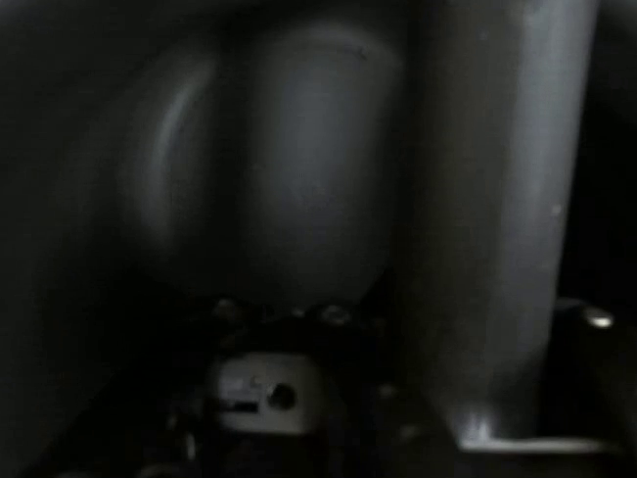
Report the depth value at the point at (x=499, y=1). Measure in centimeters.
10.2 cm
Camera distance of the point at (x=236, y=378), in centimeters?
10.7 cm
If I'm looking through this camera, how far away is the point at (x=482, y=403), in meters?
0.097 m
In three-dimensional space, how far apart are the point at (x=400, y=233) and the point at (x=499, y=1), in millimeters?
39 mm
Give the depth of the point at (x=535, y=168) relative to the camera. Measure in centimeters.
10.6 cm
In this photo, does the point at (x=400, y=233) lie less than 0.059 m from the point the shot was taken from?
no
